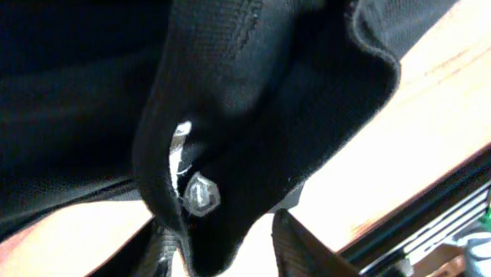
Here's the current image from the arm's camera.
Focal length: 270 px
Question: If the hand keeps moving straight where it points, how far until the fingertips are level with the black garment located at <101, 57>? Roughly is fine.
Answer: Approximately 2 cm.

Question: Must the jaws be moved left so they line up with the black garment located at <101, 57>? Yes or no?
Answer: Yes.

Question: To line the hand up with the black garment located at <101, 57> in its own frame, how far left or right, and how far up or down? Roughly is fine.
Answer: Left by 4 cm; up by 5 cm.

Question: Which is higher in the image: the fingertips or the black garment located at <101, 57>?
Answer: The black garment located at <101, 57>.

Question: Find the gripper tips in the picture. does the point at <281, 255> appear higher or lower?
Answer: Lower.

